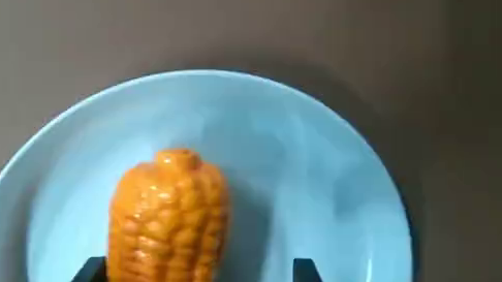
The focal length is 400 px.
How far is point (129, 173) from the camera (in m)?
0.142
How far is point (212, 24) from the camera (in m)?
0.167
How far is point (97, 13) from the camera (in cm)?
16.0
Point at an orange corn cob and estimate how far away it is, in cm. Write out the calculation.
Position in the image: (167, 241)
Endpoints: (107, 259), (218, 265)
Span in pixels = √((218 − 107)² + (265 − 259)²) = 111 px
True span ≈ 3.9 cm
Depth = focal length × true span / span in pixels = 400 × 3.9 / 111 = 14.1 cm
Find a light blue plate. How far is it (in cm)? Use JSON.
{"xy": [327, 189], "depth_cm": 18.1}
